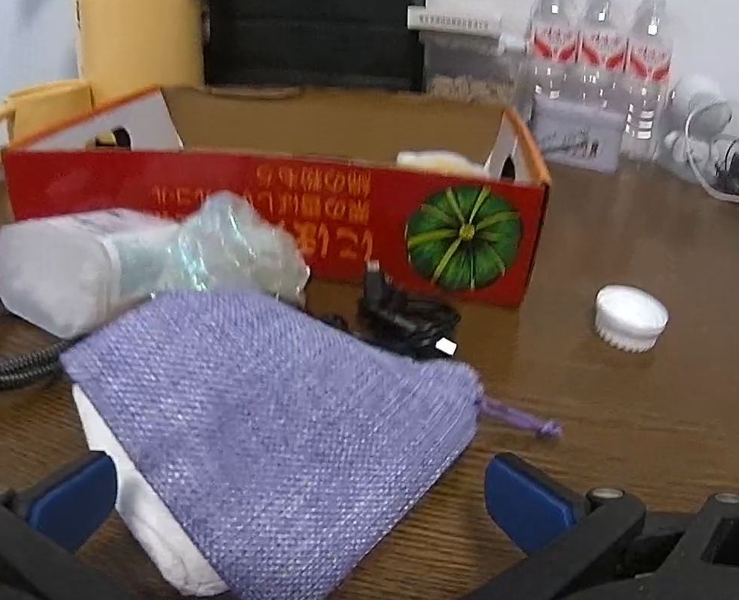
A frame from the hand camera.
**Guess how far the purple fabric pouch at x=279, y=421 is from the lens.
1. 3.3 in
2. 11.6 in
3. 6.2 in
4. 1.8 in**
3.

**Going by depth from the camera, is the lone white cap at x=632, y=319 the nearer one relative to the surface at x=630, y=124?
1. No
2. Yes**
2.

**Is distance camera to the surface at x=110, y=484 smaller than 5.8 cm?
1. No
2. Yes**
1.

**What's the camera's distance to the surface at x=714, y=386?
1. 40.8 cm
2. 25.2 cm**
2.

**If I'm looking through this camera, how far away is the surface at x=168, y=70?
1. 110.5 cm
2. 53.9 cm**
2.

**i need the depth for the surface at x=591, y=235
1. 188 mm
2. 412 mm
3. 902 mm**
2.

